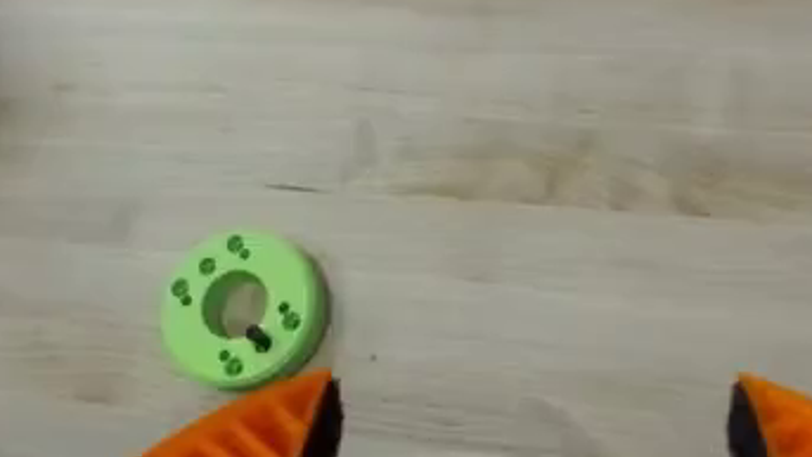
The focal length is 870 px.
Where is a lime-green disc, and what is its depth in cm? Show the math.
Pixel: (235, 361)
Endpoints: (162, 310), (327, 310)
Size in the image = 327 - 162 = 165 px
True size: about 9.1 cm
Distance = focal length * true size / size in the image = 870 * 9.1 / 165 = 48.0 cm
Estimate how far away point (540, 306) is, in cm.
45.1
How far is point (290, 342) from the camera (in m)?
0.448
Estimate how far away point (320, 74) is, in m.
0.508
